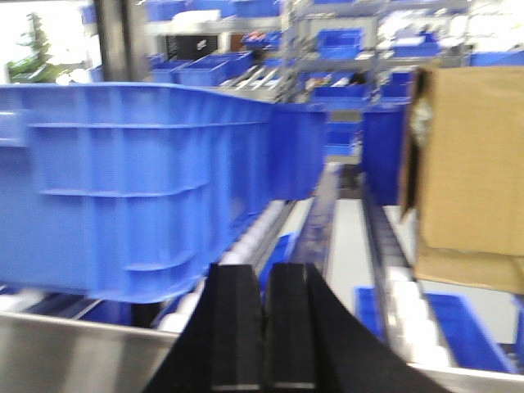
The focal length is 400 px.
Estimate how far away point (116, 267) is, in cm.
30.8
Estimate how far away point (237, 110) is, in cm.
44.9
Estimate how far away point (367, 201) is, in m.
0.722
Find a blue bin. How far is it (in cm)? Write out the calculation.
Pixel: (385, 120)
Endpoints: (379, 204), (385, 103)
Apparent size = sqrt((385 - 379)^2 + (204 - 103)^2) = 101 px
Real size: about 17.2 cm
Depth = focal length * real size / apparent size = 400 * 17.2 / 101 = 68.1 cm
